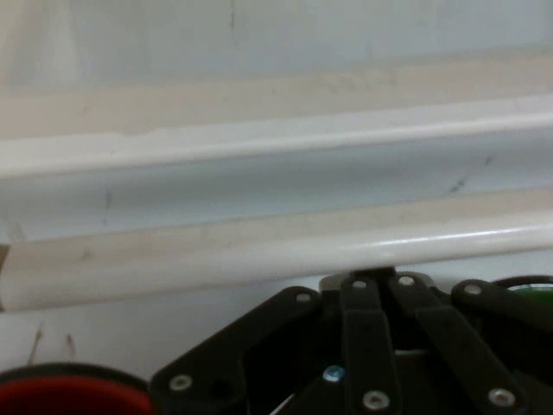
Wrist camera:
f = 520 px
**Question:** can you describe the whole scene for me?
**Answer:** it's a blurry close-up of a scuffed, whitish surface with long pale rails running across it, the lower one rounded and shiny. black mechanical arms with silver screws come up from the bottom, with a red round part at the lower left and a bit of green at the right edge.

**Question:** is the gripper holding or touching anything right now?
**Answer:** nothing clearly held

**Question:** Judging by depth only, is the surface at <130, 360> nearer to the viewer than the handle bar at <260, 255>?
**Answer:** Nope.

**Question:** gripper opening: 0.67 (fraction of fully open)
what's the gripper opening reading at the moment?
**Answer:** the gripper opening reads 0.67 of fully open.

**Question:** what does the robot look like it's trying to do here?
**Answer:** probably reaching for a bar or handle

